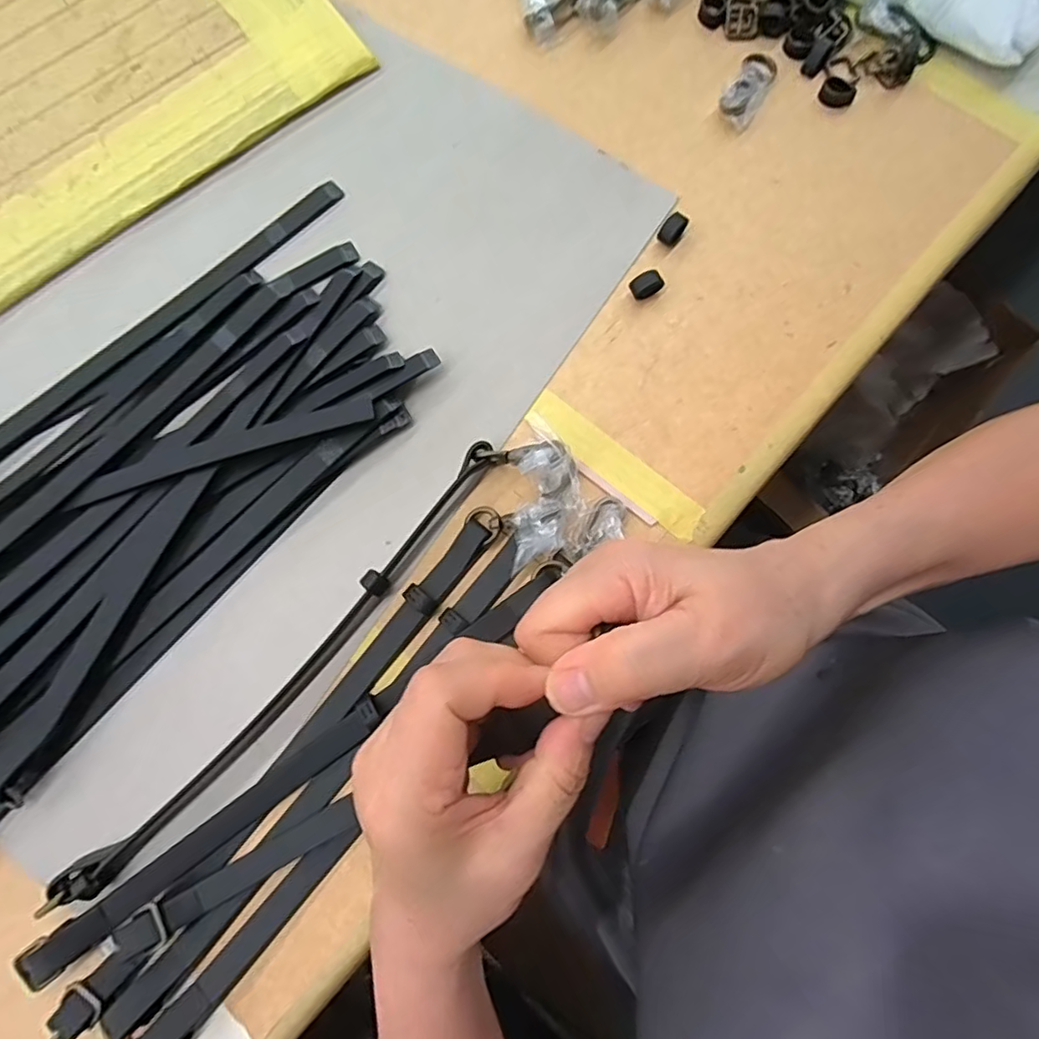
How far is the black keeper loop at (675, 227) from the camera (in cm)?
37.6
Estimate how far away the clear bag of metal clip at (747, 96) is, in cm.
39.3
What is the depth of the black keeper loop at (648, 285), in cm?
36.9
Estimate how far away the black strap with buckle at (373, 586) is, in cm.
33.0
